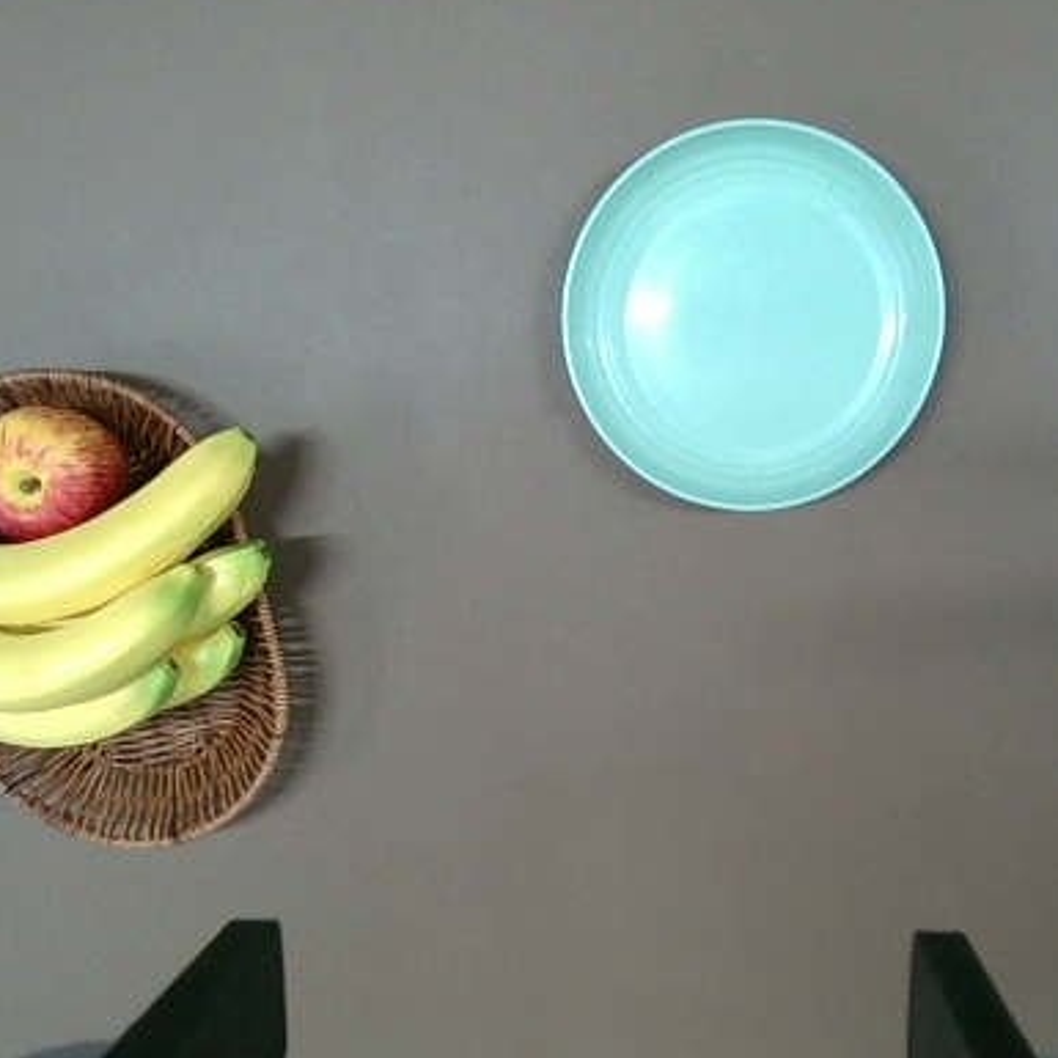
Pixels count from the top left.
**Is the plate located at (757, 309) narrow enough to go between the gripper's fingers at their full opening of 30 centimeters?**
Yes.

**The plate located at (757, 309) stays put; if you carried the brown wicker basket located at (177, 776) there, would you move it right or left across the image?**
right

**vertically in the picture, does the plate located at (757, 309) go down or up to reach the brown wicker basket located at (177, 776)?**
down

